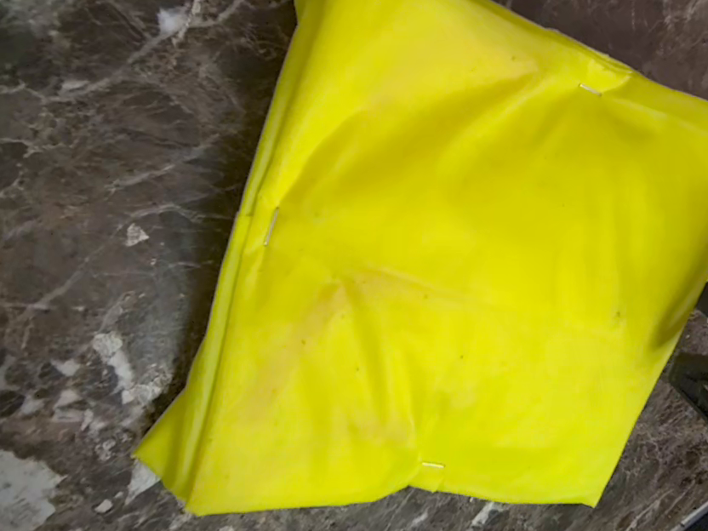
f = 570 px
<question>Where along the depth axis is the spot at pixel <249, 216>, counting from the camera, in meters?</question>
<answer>About 0.189 meters from the camera.</answer>
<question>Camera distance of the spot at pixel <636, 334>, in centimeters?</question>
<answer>Somewhere near 25.3 centimeters.</answer>
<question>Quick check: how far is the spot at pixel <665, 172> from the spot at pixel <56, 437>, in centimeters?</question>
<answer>Around 24.5 centimeters.</answer>
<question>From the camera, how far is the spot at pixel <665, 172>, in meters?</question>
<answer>Its depth is about 0.224 meters.</answer>
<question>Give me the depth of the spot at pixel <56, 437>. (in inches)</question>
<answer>Maybe 8.5 inches.</answer>
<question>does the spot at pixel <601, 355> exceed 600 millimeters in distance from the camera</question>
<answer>no</answer>
